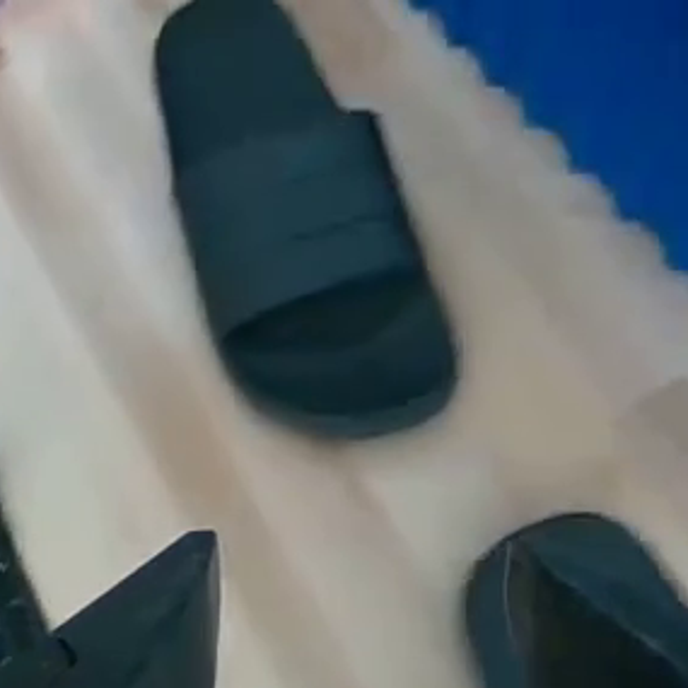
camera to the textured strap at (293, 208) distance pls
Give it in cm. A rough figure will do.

30

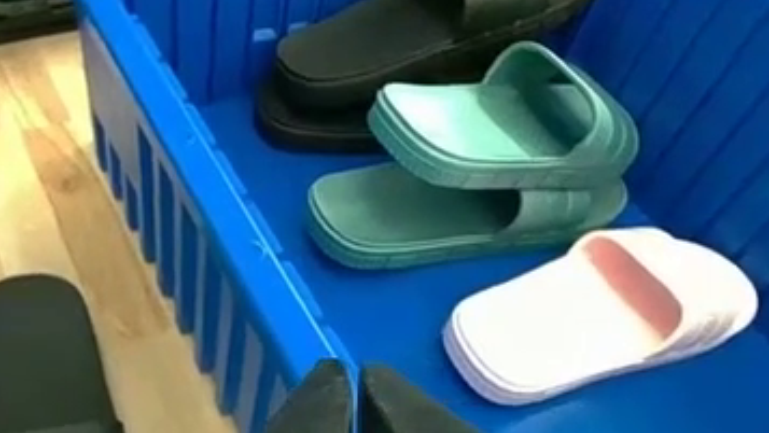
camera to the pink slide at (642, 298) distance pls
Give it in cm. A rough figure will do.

47

